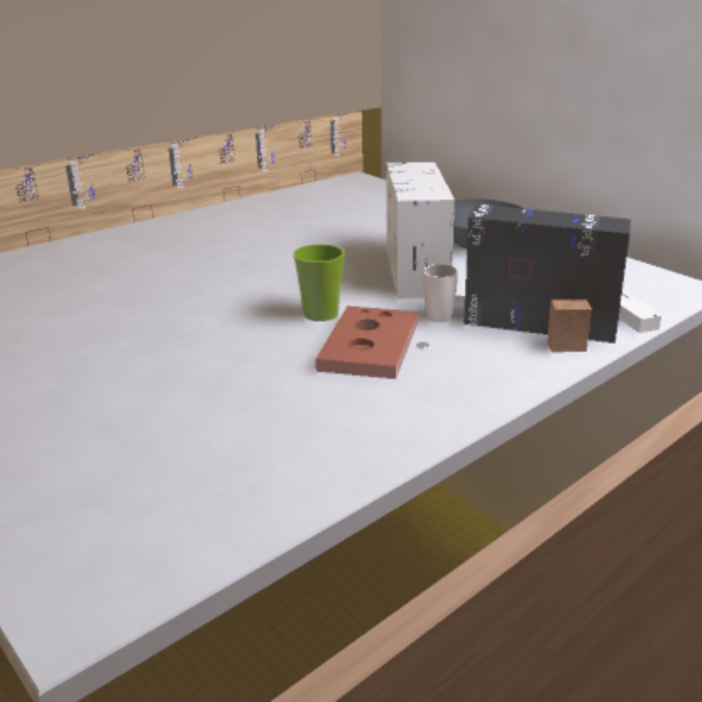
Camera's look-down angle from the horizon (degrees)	28 degrees
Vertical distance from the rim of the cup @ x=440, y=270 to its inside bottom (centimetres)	6.6 cm
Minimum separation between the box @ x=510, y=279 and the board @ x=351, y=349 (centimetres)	6.6 cm
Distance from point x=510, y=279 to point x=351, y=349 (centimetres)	24.1 cm
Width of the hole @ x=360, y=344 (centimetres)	3.6 cm
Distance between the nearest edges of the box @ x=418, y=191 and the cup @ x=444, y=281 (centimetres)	4.4 cm
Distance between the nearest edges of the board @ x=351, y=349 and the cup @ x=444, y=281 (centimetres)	1.6 cm
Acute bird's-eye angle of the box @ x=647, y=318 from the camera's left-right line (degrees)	73 degrees
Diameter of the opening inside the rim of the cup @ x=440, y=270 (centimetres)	4.7 cm
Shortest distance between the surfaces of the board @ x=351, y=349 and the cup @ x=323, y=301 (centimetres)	1.3 cm
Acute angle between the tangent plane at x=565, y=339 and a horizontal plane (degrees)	90 degrees
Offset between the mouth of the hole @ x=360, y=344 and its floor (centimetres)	1.0 cm
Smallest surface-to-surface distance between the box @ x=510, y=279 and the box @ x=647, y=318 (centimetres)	1.4 cm
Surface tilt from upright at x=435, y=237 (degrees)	0 degrees
